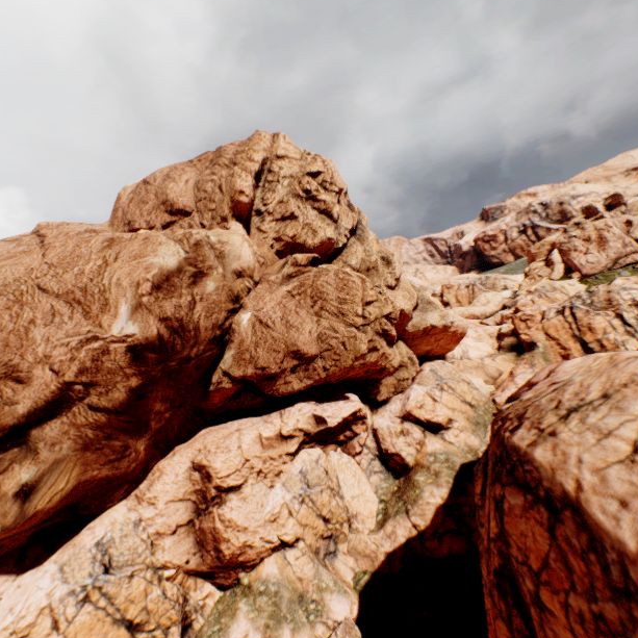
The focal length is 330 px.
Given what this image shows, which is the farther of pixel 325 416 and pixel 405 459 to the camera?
pixel 405 459

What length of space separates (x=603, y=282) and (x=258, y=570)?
147ft

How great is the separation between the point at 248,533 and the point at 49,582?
30.2ft

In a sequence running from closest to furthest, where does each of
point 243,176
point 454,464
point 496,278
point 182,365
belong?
point 182,365
point 454,464
point 243,176
point 496,278

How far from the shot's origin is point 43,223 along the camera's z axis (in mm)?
18729

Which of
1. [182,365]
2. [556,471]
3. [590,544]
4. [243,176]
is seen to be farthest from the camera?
[243,176]

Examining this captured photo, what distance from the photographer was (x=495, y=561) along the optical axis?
9.25 m

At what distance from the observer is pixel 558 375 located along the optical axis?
11181 mm

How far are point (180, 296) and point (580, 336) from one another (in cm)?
3338

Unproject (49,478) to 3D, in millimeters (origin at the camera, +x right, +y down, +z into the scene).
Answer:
(-12244, 7218, 15016)

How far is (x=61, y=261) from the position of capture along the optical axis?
16.0 metres

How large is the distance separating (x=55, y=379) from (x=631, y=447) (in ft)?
63.1

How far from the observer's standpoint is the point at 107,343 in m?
15.3

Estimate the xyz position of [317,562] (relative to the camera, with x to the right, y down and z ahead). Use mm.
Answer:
(-76, 14806, 20345)

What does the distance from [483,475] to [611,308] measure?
25.8m

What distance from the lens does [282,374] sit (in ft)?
75.9

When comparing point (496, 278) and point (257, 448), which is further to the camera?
point (496, 278)

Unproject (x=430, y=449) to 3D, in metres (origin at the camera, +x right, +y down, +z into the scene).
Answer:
(8.44, 9.86, 25.43)

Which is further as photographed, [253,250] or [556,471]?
[253,250]

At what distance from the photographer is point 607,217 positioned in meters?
41.8

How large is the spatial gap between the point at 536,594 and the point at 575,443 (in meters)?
3.36

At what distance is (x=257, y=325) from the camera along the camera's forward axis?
22534mm

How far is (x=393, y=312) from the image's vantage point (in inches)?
1069
